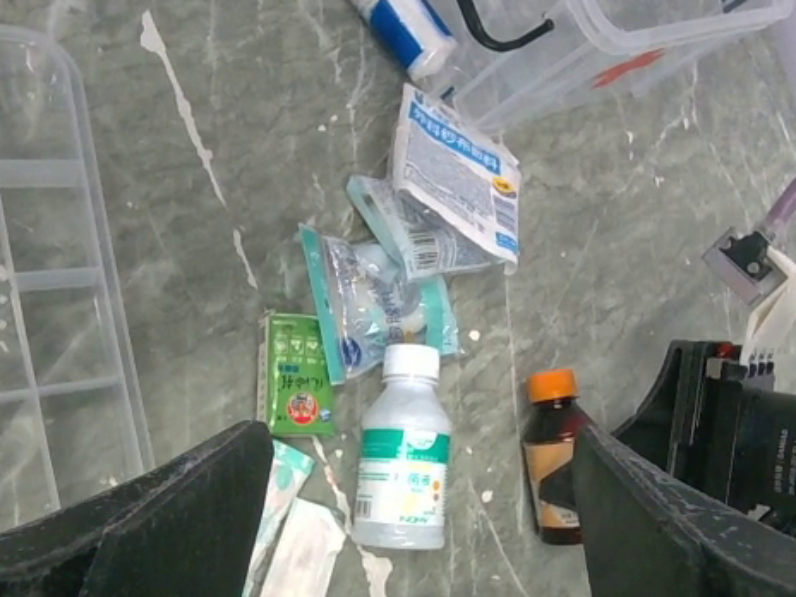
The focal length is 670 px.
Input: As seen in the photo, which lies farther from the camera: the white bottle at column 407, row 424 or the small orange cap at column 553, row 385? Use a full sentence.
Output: Between the white bottle at column 407, row 424 and the small orange cap at column 553, row 385, the more distant from the lens is the small orange cap.
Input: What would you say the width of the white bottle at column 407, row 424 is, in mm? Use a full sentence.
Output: The white bottle at column 407, row 424 is approximately 43 millimetres in width.
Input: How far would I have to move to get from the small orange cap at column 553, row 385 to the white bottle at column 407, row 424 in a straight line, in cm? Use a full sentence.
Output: The Euclidean distance from the small orange cap at column 553, row 385 to the white bottle at column 407, row 424 measures 10.5 centimetres.
